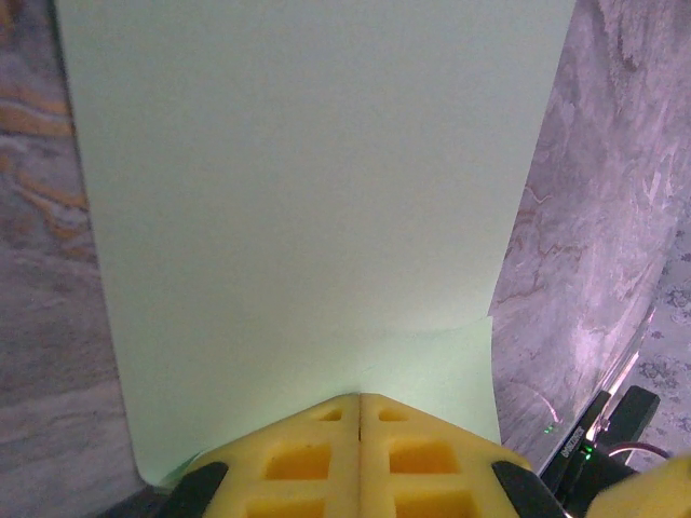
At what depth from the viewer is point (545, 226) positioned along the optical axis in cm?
14.7

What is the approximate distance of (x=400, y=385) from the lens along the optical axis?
0.348ft

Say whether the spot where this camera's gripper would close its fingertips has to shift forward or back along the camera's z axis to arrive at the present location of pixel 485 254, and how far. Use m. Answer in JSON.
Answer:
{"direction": "forward", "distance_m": 0.025}

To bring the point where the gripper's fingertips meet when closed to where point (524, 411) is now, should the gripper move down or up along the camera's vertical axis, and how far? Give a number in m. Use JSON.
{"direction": "down", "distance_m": 0.042}

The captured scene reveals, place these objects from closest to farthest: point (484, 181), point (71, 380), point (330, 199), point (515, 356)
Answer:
point (71, 380), point (330, 199), point (484, 181), point (515, 356)

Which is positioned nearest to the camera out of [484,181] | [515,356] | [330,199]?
[330,199]

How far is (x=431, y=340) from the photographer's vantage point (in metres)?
0.111

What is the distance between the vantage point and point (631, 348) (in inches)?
19.88

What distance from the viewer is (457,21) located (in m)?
0.076

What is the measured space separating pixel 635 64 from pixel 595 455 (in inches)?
12.93

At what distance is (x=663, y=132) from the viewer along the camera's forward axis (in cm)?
24.0

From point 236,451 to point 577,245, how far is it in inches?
6.67

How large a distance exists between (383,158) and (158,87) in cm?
4.0

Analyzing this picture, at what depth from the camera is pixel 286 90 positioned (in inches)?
2.21

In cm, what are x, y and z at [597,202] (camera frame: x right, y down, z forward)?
(10.9, -2.5, 18.6)

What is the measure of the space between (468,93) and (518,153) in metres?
0.034

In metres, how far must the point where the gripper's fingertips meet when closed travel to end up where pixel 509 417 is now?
0.131

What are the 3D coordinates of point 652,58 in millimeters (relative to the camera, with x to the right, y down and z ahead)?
(128, -85, 177)

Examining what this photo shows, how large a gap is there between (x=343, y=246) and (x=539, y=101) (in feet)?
0.246

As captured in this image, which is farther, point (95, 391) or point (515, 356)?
point (515, 356)

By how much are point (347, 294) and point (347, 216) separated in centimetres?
1.6

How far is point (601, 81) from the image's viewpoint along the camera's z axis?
14.1 cm

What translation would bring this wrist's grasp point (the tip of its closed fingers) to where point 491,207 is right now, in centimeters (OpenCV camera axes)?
(3.6, -4.9, 1.9)

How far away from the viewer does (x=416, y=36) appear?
7.0 centimetres

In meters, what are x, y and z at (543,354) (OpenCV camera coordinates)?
(0.094, 0.046, 0.205)

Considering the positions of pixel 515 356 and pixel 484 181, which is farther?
pixel 515 356

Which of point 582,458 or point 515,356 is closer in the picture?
point 515,356
